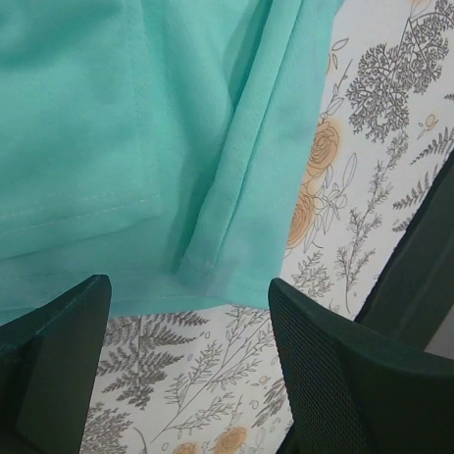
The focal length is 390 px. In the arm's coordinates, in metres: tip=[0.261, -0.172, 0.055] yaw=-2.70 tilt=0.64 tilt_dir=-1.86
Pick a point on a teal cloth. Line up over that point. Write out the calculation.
Teal cloth: pixel (72, 139)
Going straight down, the gripper lands at: (152, 248)
Gap right in the image: about -0.031 m
Gap up in the image: about 0.052 m
Image right, in the arm's axes = (cos(yaw), sin(yaw)) = (cos(-2.70), sin(-2.70)) = (-0.904, -0.427)
Image up, in the arm's axes = (-sin(yaw), cos(yaw)) = (0.427, -0.904)
Move = gap right * image right + gap up * image up = -0.031 * (-0.904, -0.427) + 0.052 * (0.427, -0.904) = (0.050, -0.034) m
Target = tip + move = (0.261, -0.172) + (0.050, -0.034) = (0.311, -0.206) m
Distance to move = sqrt(0.050^2 + (-0.034)^2) = 0.060 m
Already lined up (within 0.02 m)? 0.060 >= 0.02, so no
